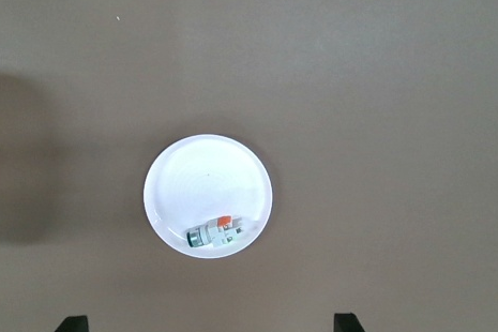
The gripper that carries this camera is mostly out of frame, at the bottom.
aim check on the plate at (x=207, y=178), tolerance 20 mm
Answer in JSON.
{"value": false}

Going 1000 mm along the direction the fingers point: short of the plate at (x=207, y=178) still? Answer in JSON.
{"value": false}

